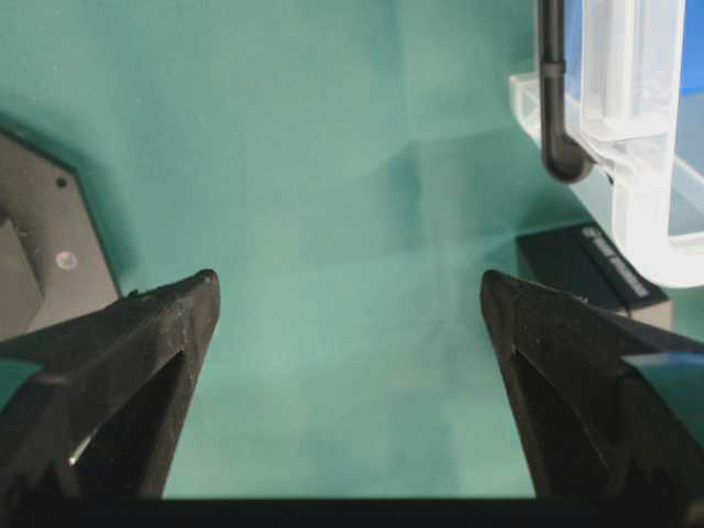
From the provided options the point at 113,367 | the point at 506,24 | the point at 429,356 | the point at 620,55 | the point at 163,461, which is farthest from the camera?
the point at 429,356

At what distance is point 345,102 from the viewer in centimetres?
37.3

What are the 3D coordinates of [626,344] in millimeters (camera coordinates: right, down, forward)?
(44, 13, 108)

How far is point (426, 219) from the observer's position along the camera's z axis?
40.9cm

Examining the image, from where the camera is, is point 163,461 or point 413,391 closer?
point 163,461

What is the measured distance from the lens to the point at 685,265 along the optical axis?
241 millimetres

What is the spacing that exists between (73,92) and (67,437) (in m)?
0.308

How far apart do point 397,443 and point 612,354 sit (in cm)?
40.1

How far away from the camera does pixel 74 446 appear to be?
9.7 centimetres

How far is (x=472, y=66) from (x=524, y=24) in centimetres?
3.3

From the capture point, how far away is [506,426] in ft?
1.592

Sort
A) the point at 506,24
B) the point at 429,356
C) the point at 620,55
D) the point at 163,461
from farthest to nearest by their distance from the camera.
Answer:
the point at 429,356 > the point at 506,24 > the point at 620,55 > the point at 163,461

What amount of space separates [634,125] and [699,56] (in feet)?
0.636

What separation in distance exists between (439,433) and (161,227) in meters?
0.237

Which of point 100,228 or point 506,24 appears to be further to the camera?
point 100,228

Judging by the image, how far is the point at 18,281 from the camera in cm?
39.0

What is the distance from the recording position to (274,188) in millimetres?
394

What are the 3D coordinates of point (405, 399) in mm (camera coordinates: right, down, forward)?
(44, 95, 471)

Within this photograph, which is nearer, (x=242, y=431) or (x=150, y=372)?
(x=150, y=372)

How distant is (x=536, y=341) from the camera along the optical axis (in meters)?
0.124

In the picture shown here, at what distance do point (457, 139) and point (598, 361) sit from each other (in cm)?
29.7

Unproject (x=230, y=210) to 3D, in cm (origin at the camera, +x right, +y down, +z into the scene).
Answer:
(-6.3, -2.7, 39.9)

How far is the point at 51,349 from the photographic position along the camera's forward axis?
0.108 meters
